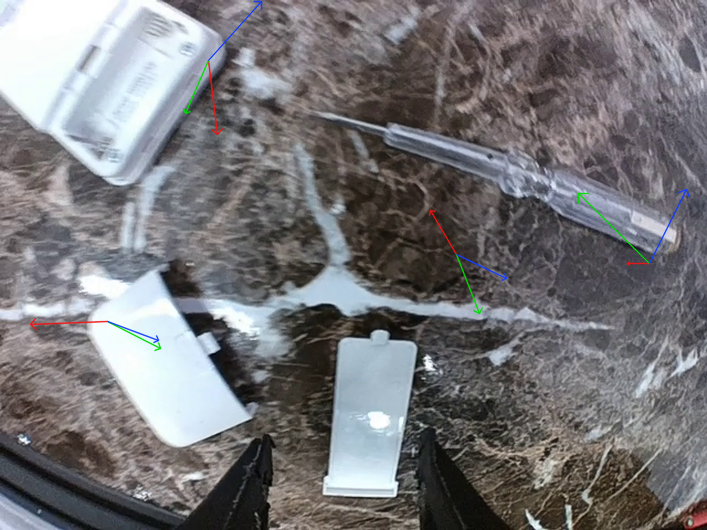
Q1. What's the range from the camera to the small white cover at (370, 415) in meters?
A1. 0.116 m

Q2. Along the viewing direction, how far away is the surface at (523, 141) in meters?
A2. 0.104 m

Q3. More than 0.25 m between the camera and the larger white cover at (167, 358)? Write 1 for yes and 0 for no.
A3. 0

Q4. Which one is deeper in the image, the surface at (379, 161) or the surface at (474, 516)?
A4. the surface at (379, 161)

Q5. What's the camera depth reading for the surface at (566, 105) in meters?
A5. 0.101 m

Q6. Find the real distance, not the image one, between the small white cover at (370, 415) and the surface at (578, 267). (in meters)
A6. 0.085 m

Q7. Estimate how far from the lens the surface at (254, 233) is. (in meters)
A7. 0.108 m

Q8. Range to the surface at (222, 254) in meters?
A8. 0.109 m

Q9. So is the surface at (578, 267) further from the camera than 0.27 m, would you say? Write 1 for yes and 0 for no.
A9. 0

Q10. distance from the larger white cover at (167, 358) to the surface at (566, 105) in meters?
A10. 0.150 m

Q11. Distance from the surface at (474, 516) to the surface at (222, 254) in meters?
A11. 0.094 m

